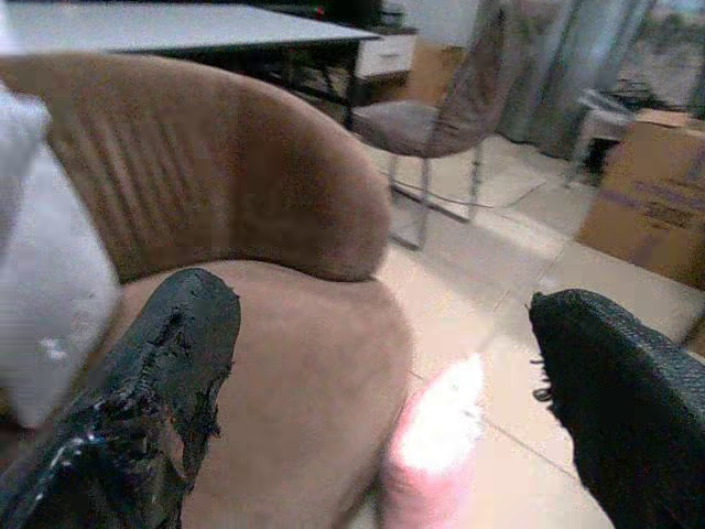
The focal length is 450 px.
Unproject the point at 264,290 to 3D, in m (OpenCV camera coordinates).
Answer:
(-0.157, 0.052, 0.798)

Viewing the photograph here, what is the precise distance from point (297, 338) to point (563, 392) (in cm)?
61.7

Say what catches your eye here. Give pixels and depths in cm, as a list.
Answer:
- pink pillow [436, 441]: 61.4 cm

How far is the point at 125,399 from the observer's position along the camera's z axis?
0.200ft

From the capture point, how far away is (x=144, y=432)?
0.061 metres

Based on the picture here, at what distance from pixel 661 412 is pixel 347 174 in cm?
75.6

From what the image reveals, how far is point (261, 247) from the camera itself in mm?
886

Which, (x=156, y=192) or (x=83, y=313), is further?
(x=156, y=192)

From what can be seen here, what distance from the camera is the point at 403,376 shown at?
70.4 centimetres

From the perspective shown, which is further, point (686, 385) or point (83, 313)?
point (83, 313)

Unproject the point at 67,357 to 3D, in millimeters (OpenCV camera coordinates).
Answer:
(-358, 121, 563)

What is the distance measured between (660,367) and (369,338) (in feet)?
2.190

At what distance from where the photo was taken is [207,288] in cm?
9.2

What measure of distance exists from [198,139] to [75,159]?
200mm

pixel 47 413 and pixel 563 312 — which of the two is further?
pixel 47 413

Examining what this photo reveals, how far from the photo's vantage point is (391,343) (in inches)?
29.13

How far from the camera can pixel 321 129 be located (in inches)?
32.20

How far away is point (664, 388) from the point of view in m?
0.065
